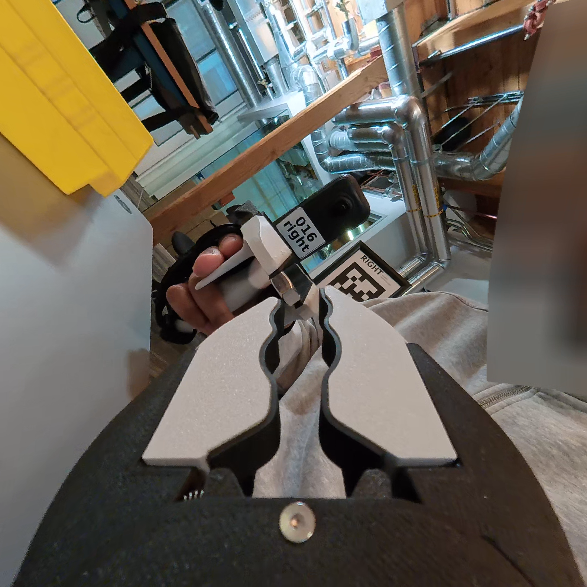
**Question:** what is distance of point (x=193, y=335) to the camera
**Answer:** 9.9 in

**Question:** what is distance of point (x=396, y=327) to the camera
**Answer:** 15.2 in

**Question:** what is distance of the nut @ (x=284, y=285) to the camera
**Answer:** 5.7 in

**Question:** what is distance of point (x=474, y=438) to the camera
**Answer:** 2.5 in

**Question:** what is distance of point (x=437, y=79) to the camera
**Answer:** 120.2 in

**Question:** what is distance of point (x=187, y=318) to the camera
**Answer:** 8.9 in

